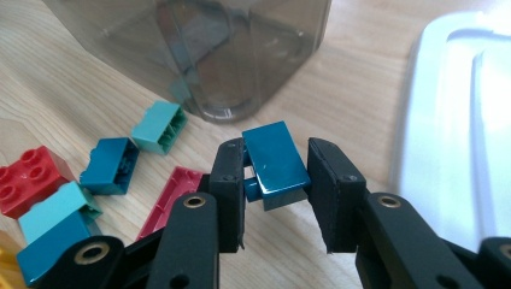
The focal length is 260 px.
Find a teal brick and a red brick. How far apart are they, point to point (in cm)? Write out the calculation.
Teal brick: at (160, 127), depth ≈ 16.2 cm
Red brick: at (27, 177), depth ≈ 14.7 cm
Gap in the image plane ≈ 7.7 cm
Depth gap = 16.2 - 14.7 = 1.5 cm
Total distance = √(gap in the image plane² + depth gap²) = √(7.7² + 1.5²) = 7.8 cm
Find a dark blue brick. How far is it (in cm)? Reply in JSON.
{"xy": [274, 163], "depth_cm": 9.8}
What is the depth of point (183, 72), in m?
0.139
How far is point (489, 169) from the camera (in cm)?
13.8
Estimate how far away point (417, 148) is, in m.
0.150
